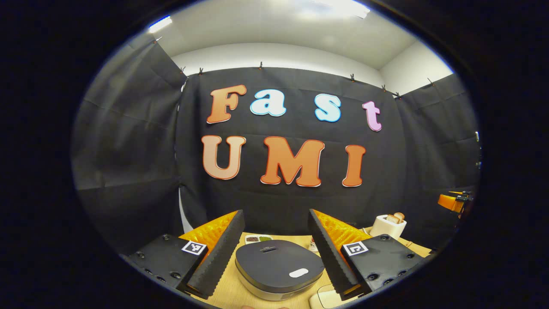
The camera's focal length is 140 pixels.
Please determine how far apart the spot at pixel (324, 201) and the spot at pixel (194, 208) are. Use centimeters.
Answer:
Approx. 95.6cm.
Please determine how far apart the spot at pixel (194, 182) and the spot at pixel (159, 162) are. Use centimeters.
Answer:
Approx. 31.5cm.
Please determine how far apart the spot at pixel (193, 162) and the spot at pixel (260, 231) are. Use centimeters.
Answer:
Approx. 72.6cm.
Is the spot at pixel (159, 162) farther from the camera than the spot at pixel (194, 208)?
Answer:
Nope.
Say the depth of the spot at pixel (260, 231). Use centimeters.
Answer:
Approx. 79.1cm.
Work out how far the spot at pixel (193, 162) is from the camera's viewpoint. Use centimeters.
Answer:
Approx. 87.0cm.
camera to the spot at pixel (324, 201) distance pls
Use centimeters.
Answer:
Approx. 78.8cm.
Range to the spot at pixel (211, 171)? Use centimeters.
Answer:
Approx. 83.7cm.
